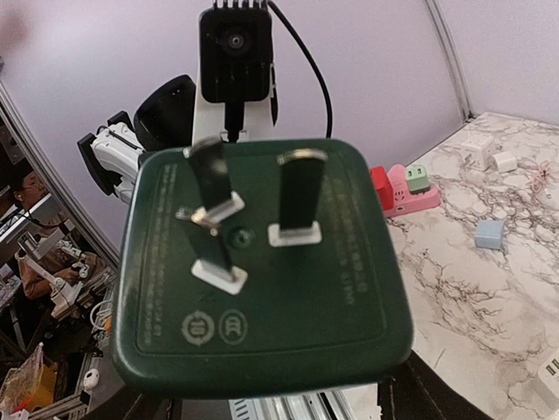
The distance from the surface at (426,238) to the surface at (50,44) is eighty-four centimetres.
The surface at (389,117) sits seventy-one centimetres from the camera.
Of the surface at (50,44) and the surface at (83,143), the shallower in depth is the surface at (83,143).
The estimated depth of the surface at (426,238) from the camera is forty-six centimetres.
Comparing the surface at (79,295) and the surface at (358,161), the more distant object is the surface at (79,295).
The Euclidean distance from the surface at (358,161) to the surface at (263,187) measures two centimetres.
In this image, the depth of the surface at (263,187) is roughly six centimetres.
